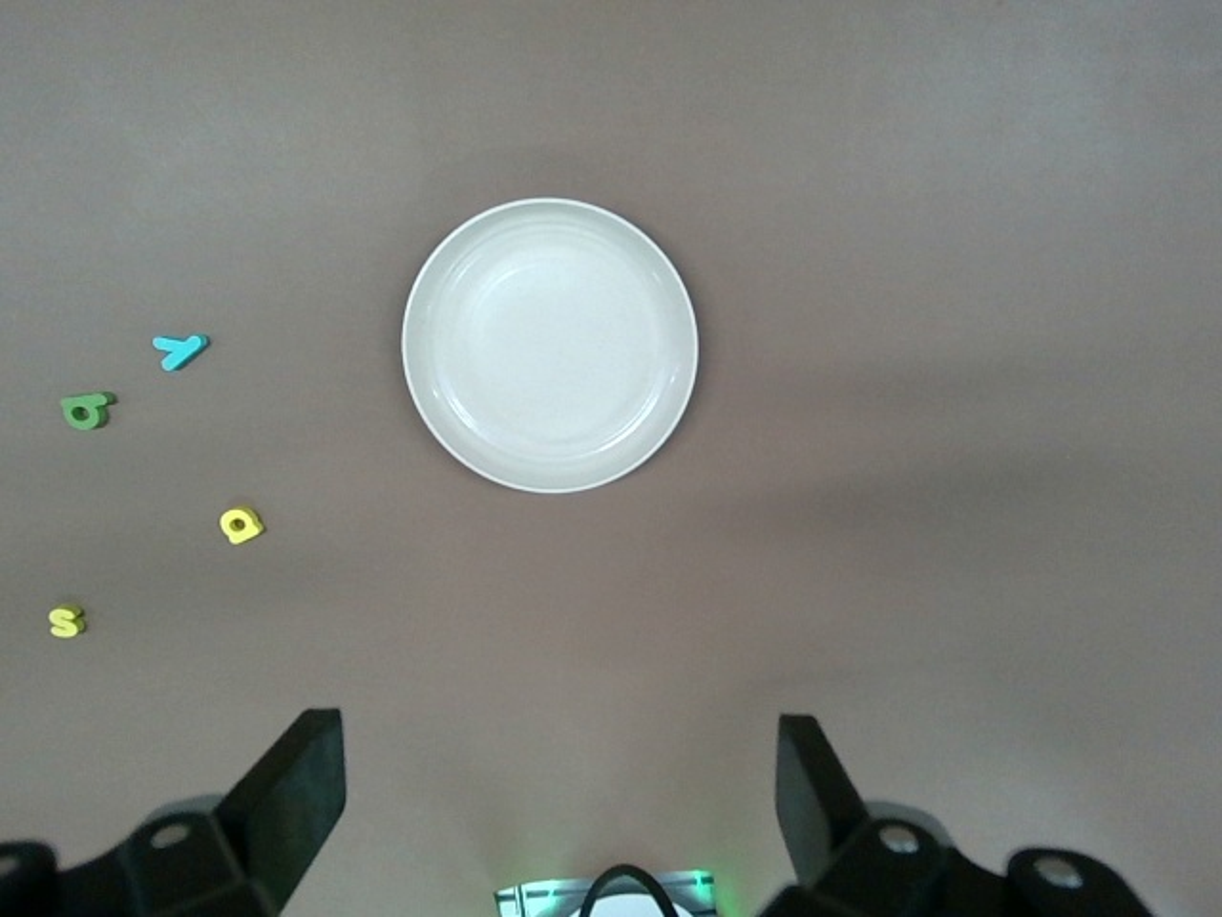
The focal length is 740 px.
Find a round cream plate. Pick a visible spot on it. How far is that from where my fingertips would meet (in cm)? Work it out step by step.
Where the fingertips would meet: pixel (567, 730), depth ≈ 16.4 cm
Round cream plate: pixel (548, 323), depth ≈ 51.2 cm
Forward = object depth − fingertip depth = 51.2 − 16.4 = 34.8 cm
Right of the fingertips ≈ -3.5 cm
Down from the fingertips ≈ -15.5 cm
Distance = √(forward² + right² + down²) = √(34.8² + (-3.5)² + (-15.5)²) = 38.3 cm
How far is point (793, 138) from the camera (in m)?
0.48
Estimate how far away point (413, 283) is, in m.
0.51
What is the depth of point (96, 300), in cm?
50.1
